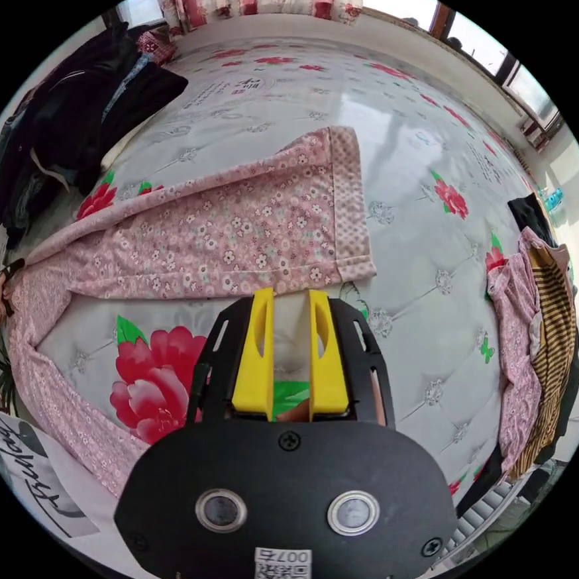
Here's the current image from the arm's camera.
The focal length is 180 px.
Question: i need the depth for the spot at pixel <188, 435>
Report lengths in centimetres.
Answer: 4.1cm.

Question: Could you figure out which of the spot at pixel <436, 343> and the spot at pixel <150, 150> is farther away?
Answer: The spot at pixel <150, 150>.

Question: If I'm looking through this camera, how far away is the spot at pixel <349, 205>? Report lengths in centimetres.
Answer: 20.1cm.

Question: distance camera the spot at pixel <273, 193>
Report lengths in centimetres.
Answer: 20.6cm.

